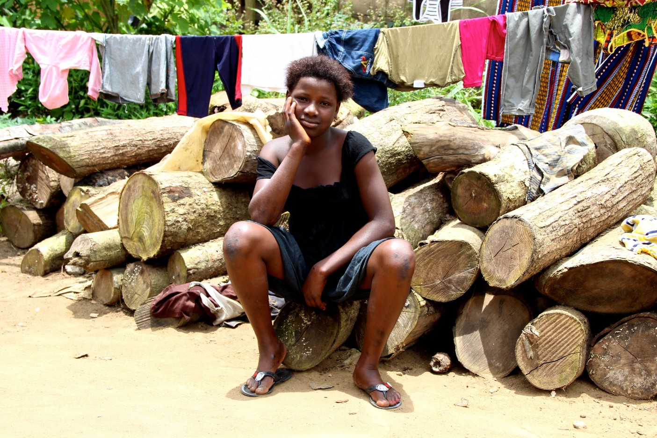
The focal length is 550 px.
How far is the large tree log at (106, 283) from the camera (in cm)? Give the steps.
Opposite edges: (109, 268), (108, 305)
True size ≈ 29.5 cm
Size in pixels = sqrt((109 - 108)^2 + (305 - 268)^2) = 37 px
Distance = focal length * true size / size in pixels = 550 * 29.5 / 37 = 438.5 cm
